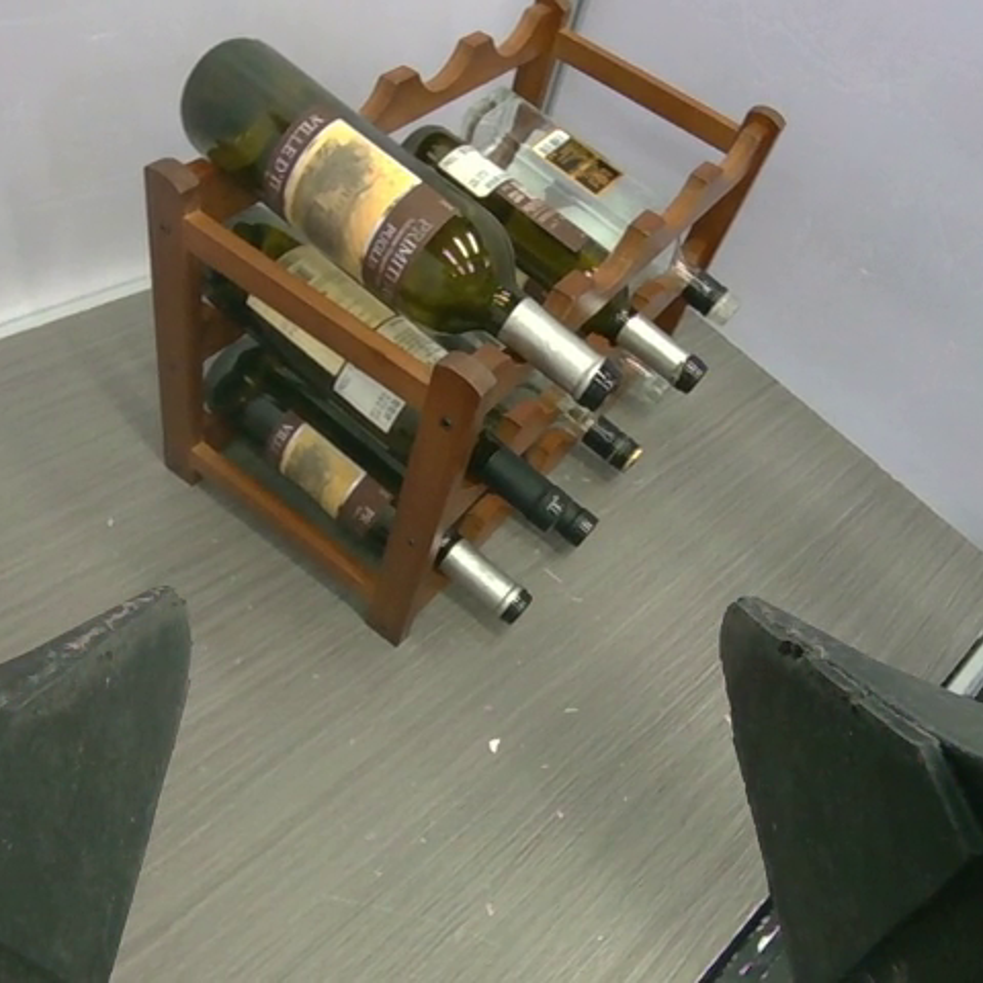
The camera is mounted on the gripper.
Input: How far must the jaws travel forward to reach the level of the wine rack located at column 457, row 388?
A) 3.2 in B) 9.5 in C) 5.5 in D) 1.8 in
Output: B) 9.5 in
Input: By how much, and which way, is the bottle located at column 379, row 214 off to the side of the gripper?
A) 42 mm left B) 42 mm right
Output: A) 42 mm left
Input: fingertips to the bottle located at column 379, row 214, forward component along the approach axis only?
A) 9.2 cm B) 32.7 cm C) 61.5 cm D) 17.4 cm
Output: B) 32.7 cm
